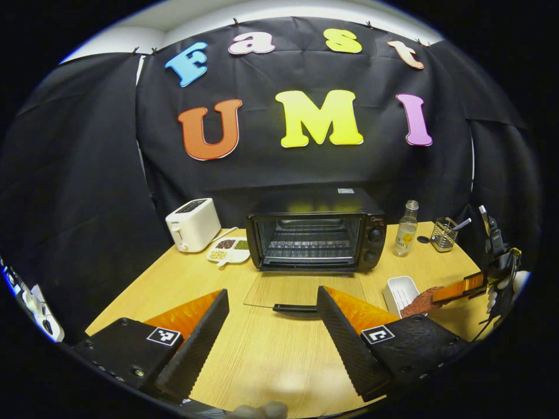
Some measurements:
Please report the distance between the lens and the handle seen at 296,309.

Around 320 mm.

I'd like the distance from the camera to the black electric oven seen at 316,238.

Around 541 mm.

Any idea how far the handle seen at 296,309 is from the black electric oven seen at 316,238?

Around 265 mm.

When you look at this picture and think about how far things are from the camera, which would you say is nearer, the spot at pixel 314,245 or the spot at pixel 403,182?

The spot at pixel 314,245.

depth of the white toaster seen at 192,224

Around 566 mm.

